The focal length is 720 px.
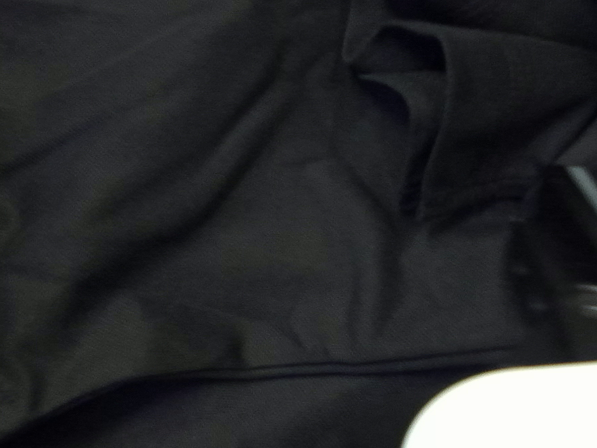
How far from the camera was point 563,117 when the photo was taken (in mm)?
195

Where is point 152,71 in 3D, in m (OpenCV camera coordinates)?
(-0.040, -0.042, 0.194)

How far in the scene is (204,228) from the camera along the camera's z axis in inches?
7.91

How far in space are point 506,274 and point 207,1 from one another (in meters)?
0.113

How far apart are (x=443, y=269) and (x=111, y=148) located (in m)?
0.097

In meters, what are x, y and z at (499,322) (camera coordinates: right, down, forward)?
(0.055, 0.027, 0.194)

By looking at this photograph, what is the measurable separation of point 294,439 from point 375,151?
85mm

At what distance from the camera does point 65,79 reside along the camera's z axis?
20.0 cm

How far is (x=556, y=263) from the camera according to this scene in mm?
129

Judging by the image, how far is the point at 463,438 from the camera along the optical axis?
7.1 cm

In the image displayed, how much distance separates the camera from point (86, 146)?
193mm

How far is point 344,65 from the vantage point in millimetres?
201

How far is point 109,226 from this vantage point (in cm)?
19.0

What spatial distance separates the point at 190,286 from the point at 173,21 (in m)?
0.074

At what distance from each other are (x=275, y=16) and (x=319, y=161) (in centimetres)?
4.2

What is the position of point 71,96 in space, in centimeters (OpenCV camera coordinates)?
(-6.3, -3.6, 19.8)

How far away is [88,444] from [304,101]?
0.111 metres

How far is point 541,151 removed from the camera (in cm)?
19.8
